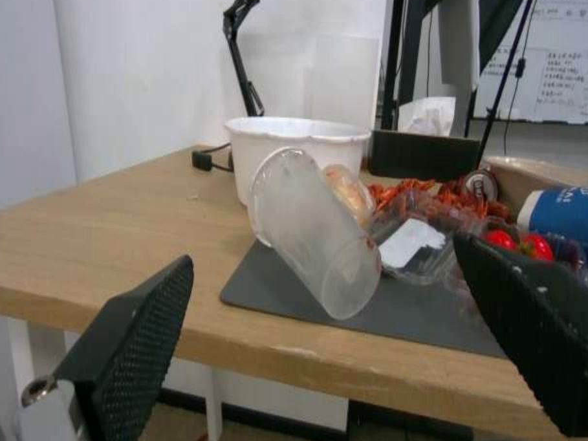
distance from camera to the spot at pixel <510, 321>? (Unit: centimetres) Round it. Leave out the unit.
9
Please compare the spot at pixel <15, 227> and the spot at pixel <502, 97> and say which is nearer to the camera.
spot at pixel <15, 227>
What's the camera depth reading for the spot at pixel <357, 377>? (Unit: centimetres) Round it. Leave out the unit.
22
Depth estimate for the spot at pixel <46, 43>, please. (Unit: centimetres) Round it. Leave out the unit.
84
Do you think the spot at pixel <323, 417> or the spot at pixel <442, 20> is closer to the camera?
spot at pixel <323, 417>
